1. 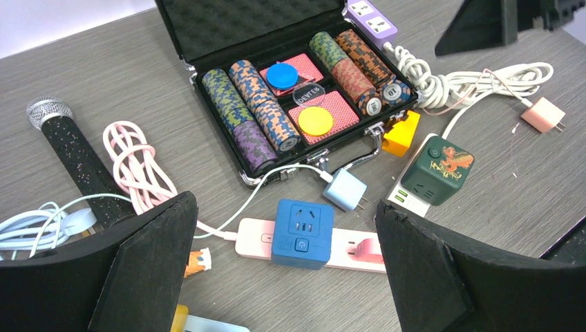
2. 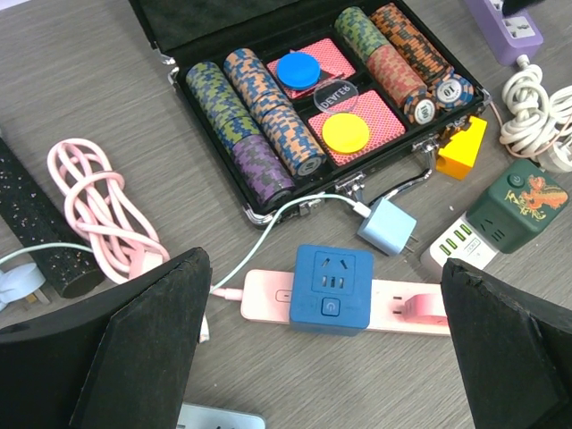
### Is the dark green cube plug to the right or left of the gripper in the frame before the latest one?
right

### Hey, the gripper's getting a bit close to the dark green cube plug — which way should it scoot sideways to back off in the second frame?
left

